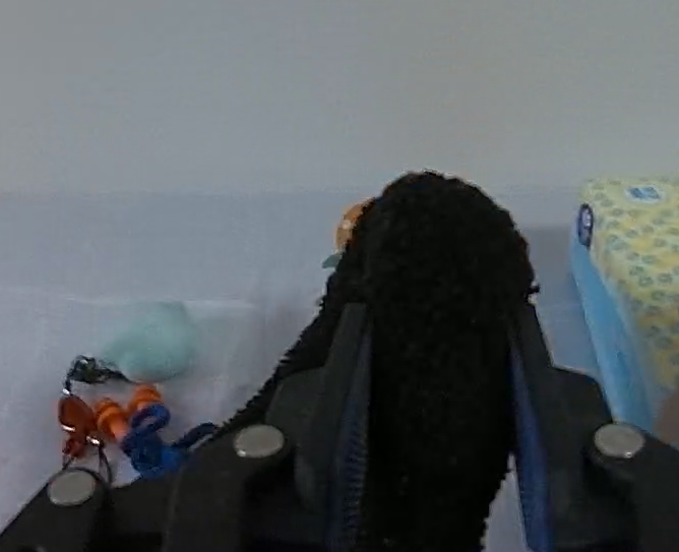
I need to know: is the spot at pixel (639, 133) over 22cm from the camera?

Yes.

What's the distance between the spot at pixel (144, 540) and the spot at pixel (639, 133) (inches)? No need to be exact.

About 14in.

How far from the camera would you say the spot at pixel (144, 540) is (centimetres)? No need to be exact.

It's 8cm away.

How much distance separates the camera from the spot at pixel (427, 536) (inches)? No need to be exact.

Around 4in.

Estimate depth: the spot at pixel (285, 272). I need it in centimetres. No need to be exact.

Close to 30cm.

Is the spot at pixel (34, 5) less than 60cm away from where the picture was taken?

Yes.

